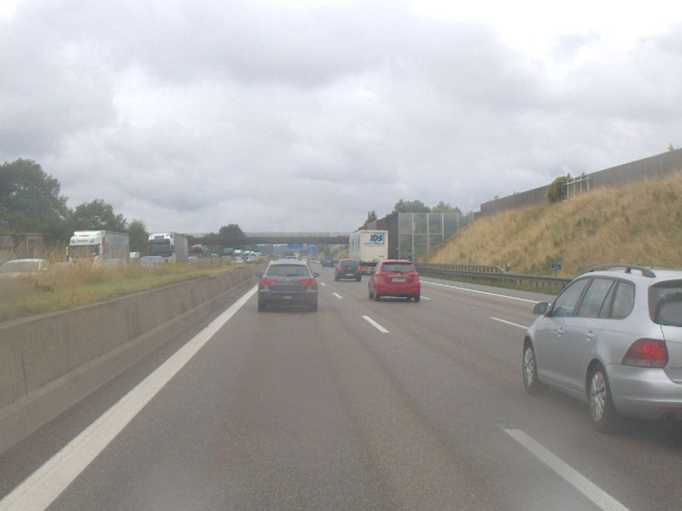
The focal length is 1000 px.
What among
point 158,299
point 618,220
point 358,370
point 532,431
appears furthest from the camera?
point 618,220

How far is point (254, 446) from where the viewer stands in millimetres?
8188

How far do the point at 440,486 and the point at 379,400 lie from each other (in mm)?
4096

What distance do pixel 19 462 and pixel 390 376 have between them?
22.0 ft

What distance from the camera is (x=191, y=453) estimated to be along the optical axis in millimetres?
7823

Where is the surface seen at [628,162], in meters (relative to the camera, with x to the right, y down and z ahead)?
(21.41, -6.64, 75.61)

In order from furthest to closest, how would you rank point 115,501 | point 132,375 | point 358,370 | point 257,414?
point 358,370, point 132,375, point 257,414, point 115,501

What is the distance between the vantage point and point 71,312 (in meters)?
10.7

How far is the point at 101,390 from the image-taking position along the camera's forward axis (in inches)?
445

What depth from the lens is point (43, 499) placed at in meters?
6.29

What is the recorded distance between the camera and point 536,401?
437 inches

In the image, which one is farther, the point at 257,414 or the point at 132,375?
the point at 132,375

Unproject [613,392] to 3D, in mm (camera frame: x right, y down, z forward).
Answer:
(2397, 1149, 8904)

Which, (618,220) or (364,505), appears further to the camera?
(618,220)

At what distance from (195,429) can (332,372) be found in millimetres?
4778

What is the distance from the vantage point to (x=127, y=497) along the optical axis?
6.42 meters

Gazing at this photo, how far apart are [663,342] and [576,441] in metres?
1.33

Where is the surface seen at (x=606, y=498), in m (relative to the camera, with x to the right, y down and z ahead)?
(1.72, 1.51, 6.58)

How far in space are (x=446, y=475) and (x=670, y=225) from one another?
1924 inches

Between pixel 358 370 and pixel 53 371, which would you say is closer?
pixel 53 371

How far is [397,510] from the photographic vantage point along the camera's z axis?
6223 millimetres

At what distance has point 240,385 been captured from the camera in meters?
12.1

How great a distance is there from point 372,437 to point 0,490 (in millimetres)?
3269
